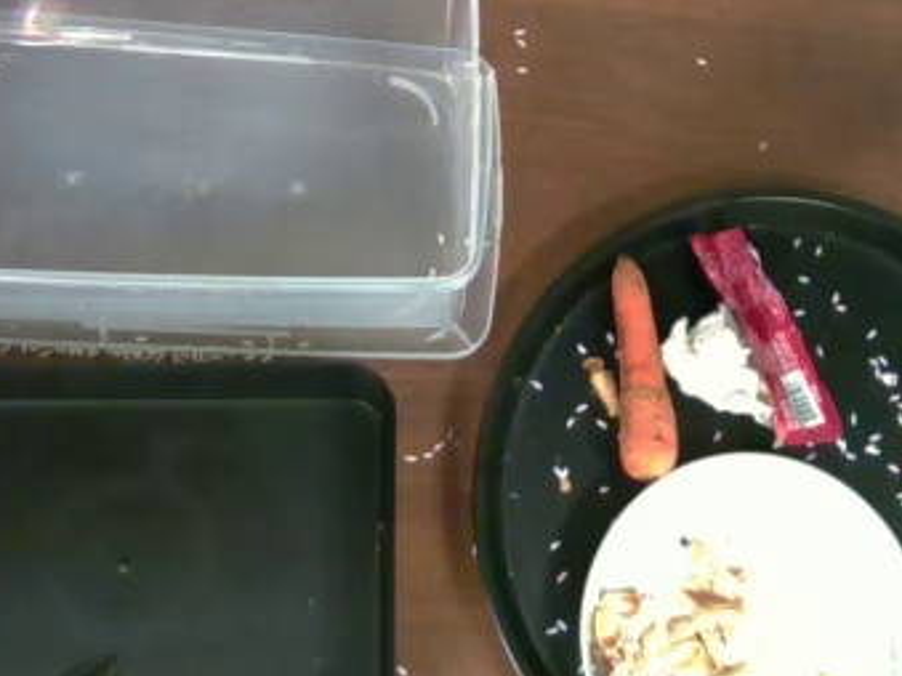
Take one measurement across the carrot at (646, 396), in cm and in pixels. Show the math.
Actual span ≈ 11.7 cm
Edges: (640, 269), (650, 476)
Span in the image = √((650 − 640)² + (476 − 269)²) = 207 px
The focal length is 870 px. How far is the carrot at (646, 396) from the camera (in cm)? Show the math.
Distance from the camera = focal length × actual span / span in the image = 870 × 11.7 / 207 = 49.2 cm
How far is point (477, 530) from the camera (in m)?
0.442
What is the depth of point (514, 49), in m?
0.531
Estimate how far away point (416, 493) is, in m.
0.458
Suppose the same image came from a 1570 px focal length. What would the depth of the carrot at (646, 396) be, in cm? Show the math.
Distance from the camera = focal length × actual span / span in the image = 1570 × 11.7 / 207 = 88.7 cm
